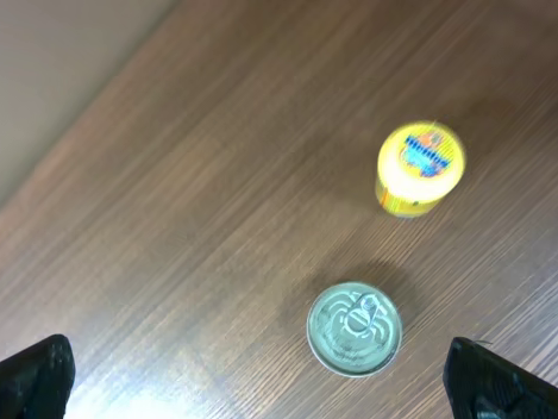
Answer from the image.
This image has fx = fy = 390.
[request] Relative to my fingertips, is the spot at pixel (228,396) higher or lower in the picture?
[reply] lower
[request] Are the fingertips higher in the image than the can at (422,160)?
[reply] no
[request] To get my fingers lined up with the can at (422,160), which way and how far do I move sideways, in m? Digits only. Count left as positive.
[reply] -0.110
